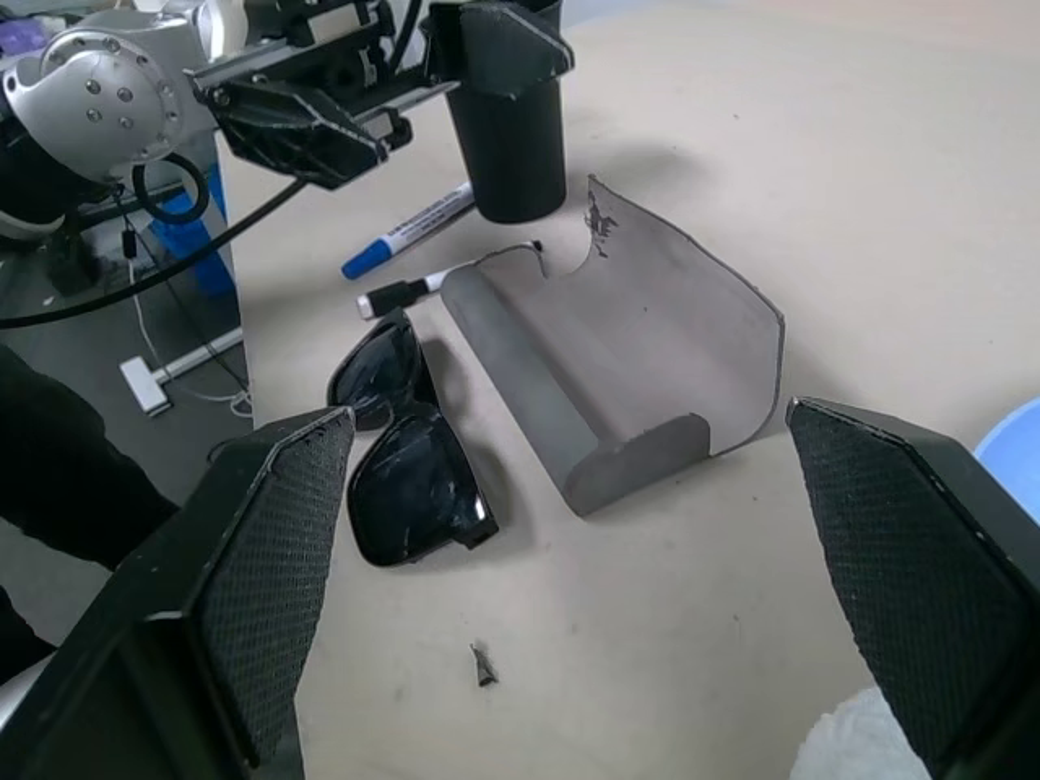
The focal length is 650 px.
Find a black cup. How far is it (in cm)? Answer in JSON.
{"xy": [511, 138], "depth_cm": 37.8}
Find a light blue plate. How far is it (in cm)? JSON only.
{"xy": [1009, 454], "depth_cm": 19.1}
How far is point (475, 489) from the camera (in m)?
0.224
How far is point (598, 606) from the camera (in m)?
0.201
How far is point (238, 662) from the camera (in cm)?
6.2
